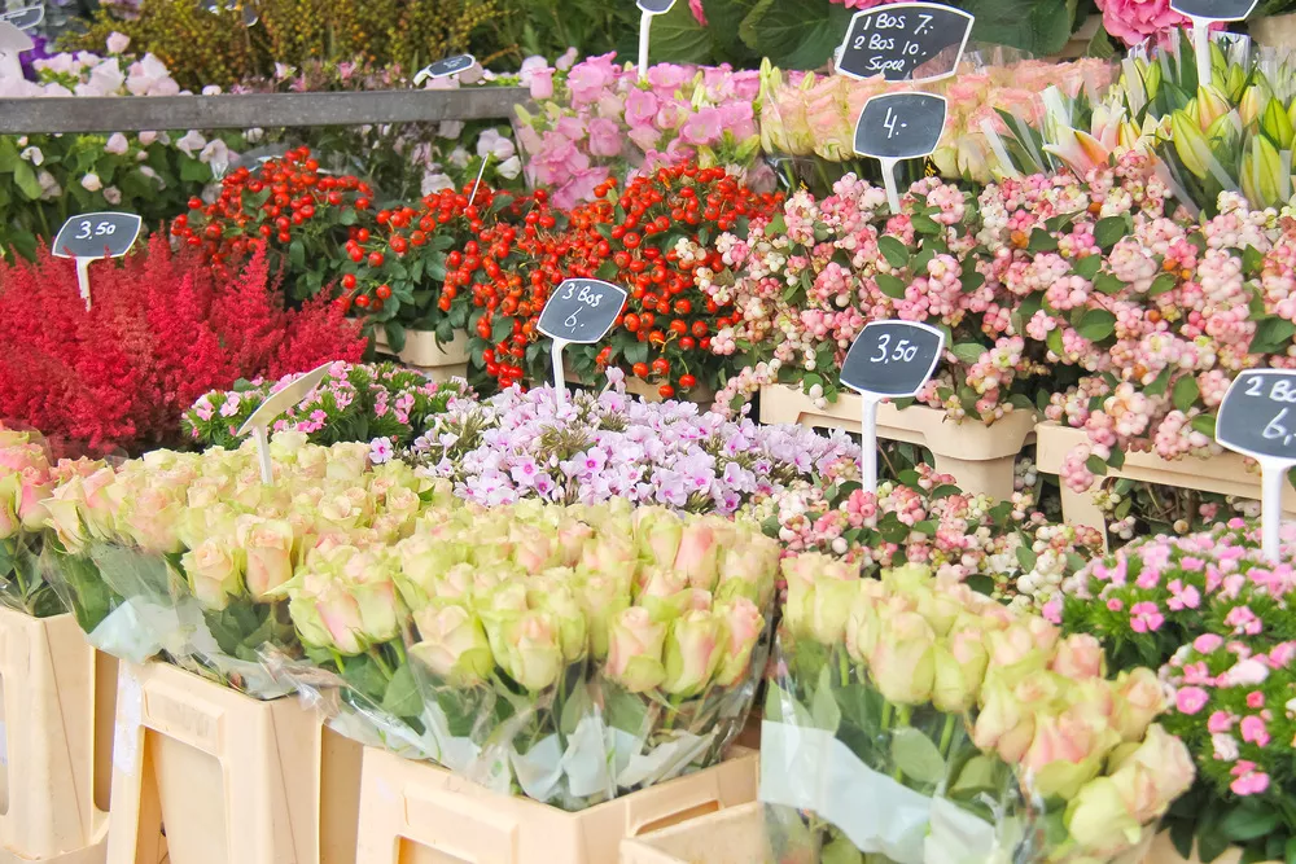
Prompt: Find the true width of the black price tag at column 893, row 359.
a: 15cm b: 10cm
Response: b: 10cm

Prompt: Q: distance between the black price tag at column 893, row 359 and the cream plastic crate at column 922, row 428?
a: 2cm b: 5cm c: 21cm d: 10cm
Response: c: 21cm

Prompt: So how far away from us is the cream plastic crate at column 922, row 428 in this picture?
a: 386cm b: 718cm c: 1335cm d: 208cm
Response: d: 208cm

